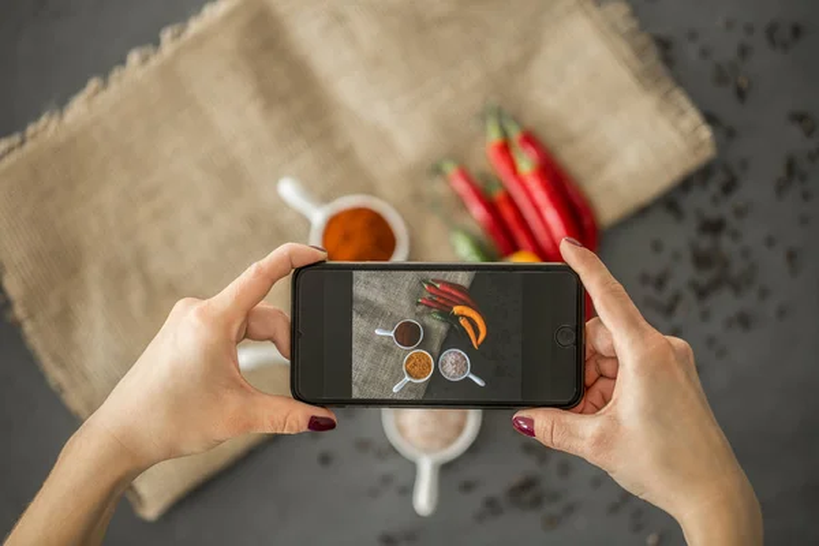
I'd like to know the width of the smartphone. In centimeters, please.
7.1 cm.
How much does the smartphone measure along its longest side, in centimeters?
14.6 cm.
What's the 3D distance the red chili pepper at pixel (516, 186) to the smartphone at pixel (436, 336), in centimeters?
18.3 cm.
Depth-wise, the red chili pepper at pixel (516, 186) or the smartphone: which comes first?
The smartphone.
